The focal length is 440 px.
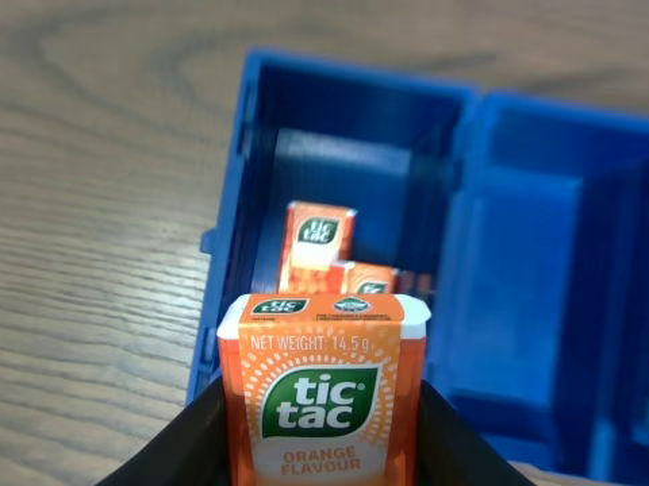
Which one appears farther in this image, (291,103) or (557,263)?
(557,263)

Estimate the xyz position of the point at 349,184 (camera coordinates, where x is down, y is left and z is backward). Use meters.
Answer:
(-0.034, -0.015, -0.258)

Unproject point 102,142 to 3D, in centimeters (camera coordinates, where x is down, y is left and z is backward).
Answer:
(-6.0, 13.3, -25.8)

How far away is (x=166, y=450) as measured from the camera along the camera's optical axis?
0.060m

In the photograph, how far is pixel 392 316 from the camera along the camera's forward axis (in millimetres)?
72

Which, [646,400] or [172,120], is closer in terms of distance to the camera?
[646,400]

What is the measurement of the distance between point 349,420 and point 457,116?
0.152 metres

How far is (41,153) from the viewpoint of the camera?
25.6 centimetres

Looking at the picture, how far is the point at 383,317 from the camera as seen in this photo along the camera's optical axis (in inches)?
2.80

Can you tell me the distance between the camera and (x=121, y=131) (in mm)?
259

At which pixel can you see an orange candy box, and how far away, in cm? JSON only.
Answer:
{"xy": [323, 392], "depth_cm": 7.2}

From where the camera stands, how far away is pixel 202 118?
10.31 inches

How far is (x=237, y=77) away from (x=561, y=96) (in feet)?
0.653

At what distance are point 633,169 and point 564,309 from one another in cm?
8.6

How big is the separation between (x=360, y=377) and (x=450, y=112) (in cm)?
15.8

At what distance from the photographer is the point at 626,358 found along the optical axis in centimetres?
20.4

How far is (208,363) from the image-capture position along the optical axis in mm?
174

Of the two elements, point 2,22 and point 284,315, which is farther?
point 2,22
